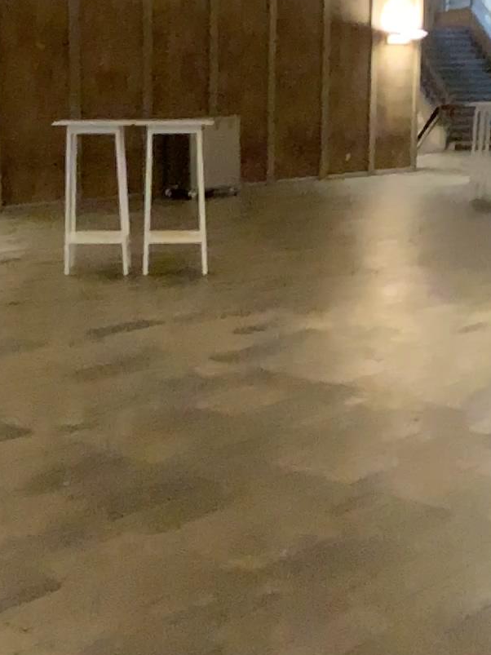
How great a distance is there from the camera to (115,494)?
4.68m

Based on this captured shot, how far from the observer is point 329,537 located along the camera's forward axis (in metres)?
4.35

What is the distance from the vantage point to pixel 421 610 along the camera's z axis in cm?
379

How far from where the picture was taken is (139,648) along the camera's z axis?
353cm
